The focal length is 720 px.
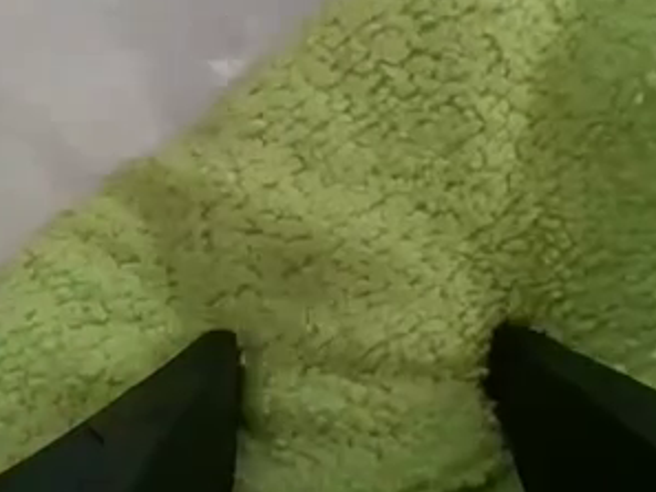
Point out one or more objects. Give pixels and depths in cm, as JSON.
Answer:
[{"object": "light green towel", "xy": [475, 217], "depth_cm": 10.6}]

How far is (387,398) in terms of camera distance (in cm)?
10.4

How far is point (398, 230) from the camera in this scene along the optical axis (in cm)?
10.4

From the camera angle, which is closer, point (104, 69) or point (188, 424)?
point (188, 424)

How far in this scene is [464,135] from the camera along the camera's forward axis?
0.344 ft

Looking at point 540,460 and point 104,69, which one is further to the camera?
point 104,69

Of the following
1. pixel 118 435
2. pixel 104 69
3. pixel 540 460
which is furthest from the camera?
pixel 104 69

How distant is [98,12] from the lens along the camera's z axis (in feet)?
0.413

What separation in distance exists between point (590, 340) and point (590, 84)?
3.8cm

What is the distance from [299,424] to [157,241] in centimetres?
3.4

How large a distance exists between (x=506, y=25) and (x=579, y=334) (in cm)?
4.7

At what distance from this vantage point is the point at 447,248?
0.106m

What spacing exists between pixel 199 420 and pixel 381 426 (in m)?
0.033

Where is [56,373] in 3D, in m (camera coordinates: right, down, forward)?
(-0.039, 0.018, 0.101)

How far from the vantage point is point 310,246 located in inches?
4.06

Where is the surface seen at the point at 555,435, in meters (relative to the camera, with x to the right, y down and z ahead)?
(0.028, 0.023, 0.089)

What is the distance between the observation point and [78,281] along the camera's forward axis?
0.105 m

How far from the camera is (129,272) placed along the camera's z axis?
0.107m
